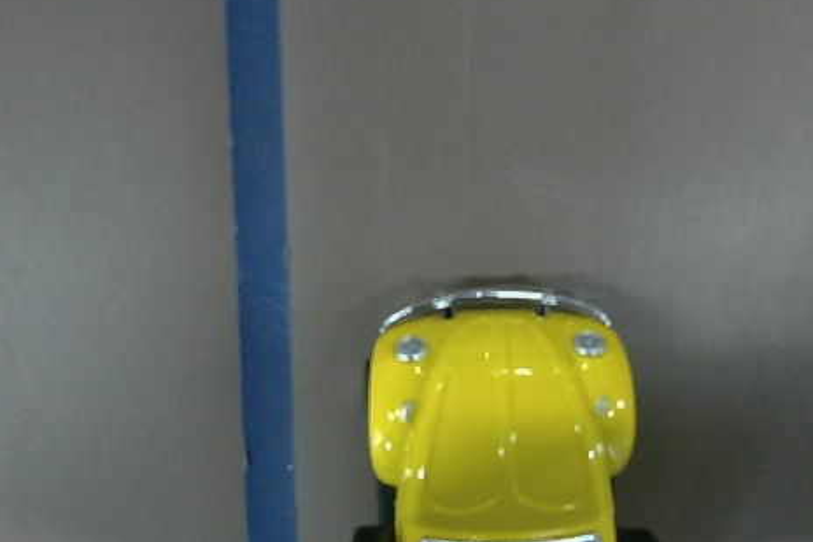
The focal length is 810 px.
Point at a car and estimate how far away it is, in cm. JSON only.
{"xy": [501, 423], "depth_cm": 13.8}
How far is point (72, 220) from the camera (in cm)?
15.9
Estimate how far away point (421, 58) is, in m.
0.154
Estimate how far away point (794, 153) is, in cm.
16.1
